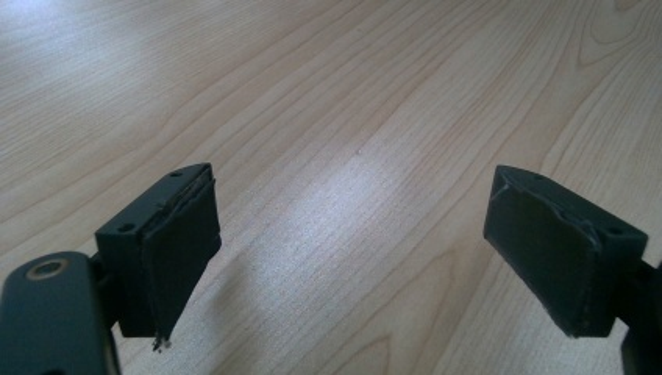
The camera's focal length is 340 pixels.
Where along the depth axis is pixel (369,22), counting from the camera? Answer: It's roughly 0.193 meters from the lens.
So how far away from us is pixel (88,172) in this picture? Answer: Approximately 0.134 meters.
Check which of pixel (236,158) and pixel (575,39) is farther from the camera. Answer: Pixel (575,39) is the more distant one.
From where the camera sits, does pixel (369,242) lie nearer than pixel (110,285)? Answer: nope
Pixel (250,296) is how far from the camera? Answer: The camera is 0.114 meters from pixel (250,296).
